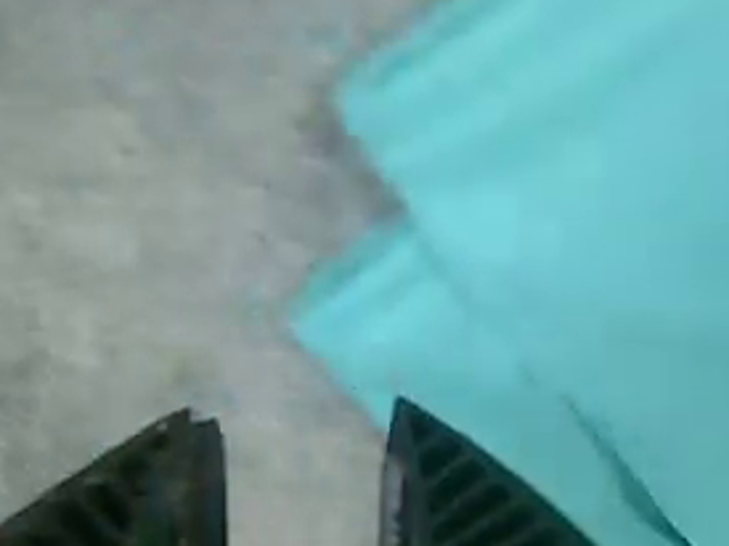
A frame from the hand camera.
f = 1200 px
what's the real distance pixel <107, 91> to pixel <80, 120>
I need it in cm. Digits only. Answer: 0.6
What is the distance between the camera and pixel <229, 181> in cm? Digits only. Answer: 17.1
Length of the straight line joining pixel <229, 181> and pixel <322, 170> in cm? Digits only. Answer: 1.3
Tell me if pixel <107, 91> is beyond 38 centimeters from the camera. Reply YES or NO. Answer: NO
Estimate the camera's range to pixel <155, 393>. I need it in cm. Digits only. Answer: 18.9
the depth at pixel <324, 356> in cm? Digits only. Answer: 18.5
